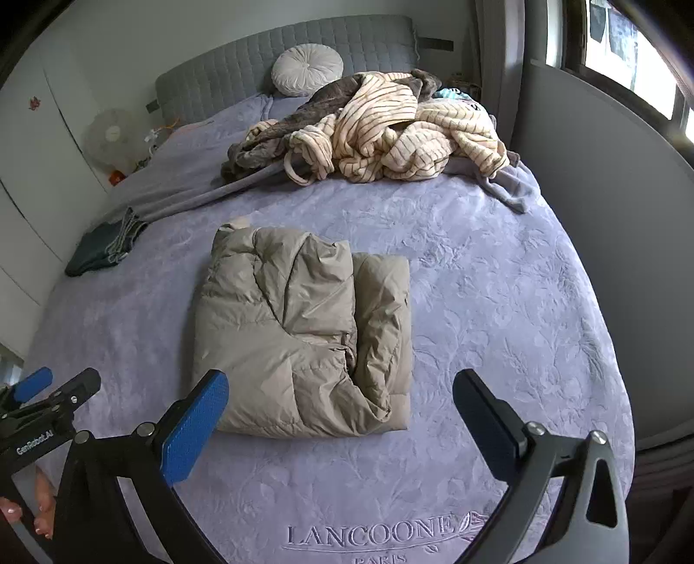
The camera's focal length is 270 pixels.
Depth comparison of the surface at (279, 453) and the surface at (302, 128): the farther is the surface at (302, 128).
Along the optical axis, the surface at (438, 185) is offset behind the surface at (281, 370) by 29.3 centimeters.
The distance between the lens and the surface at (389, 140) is 55.0 centimeters.
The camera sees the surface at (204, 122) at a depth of 118.8 centimeters.
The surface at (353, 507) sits 26.3 centimeters from the camera.
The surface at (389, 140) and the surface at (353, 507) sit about 70.8 centimeters from each other.
